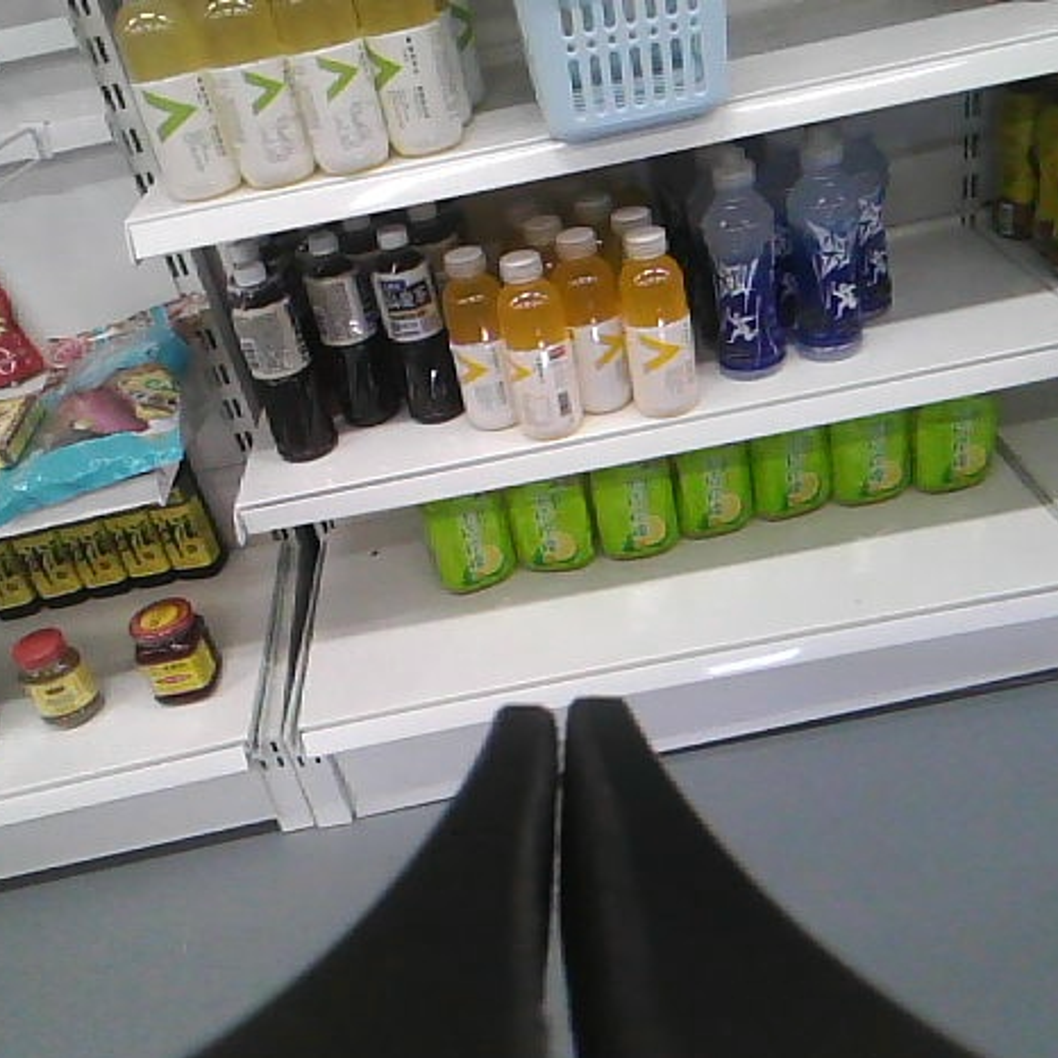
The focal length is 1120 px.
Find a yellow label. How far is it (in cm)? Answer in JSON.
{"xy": [69, 693], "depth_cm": 127.4}
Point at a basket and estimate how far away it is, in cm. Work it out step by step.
Pixel: (618, 66)
Edges: (530, 70), (725, 70)
Span in pixels = 725 − 530 = 195 px
True span ≈ 16.0 cm
Depth = focal length × true span ÷ span in pixels = 1120 × 16.0 ÷ 195 = 91.9 cm
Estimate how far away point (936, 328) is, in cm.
120.2
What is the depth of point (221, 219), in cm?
97.0
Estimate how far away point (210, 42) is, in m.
0.916
